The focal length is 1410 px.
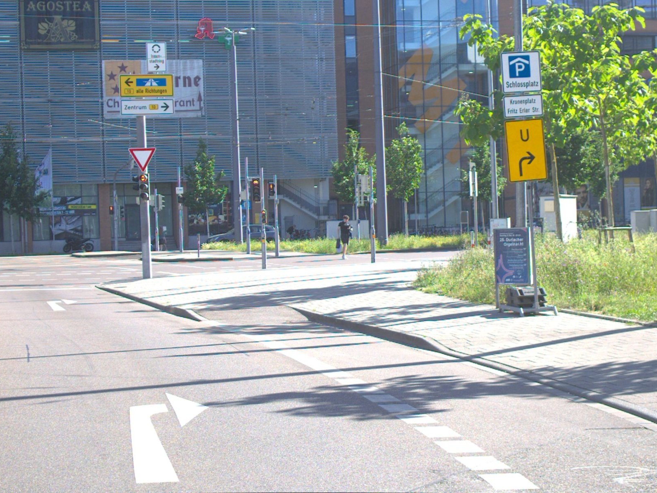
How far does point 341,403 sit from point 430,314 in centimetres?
997

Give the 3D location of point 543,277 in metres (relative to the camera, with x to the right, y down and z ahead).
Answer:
(3.28, 0.48, 21.48)

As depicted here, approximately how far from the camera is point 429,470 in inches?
343

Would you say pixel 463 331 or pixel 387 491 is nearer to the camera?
pixel 387 491

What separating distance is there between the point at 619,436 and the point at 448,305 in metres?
13.5

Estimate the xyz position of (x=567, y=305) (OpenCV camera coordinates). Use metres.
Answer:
(3.62, 0.88, 21.37)

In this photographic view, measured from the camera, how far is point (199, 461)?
30.3 feet

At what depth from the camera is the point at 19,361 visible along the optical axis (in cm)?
1644

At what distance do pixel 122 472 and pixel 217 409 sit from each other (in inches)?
119

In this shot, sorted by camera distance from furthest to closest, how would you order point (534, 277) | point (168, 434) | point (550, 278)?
point (550, 278)
point (534, 277)
point (168, 434)

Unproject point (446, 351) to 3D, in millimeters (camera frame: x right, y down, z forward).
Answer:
(1456, 1281, 17363)

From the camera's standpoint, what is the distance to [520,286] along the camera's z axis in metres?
22.0

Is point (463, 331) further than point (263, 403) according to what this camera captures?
Yes

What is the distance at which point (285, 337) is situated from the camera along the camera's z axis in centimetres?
1998

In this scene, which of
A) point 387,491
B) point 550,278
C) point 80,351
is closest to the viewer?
point 387,491

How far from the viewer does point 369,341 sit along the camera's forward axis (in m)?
19.0

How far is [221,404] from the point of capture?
481 inches

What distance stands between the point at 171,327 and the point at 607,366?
365 inches

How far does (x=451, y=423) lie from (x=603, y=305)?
33.1 ft

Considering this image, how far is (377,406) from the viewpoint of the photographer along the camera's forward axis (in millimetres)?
12080

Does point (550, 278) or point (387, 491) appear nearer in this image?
point (387, 491)

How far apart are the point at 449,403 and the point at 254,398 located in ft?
5.81

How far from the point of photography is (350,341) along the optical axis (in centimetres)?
1904
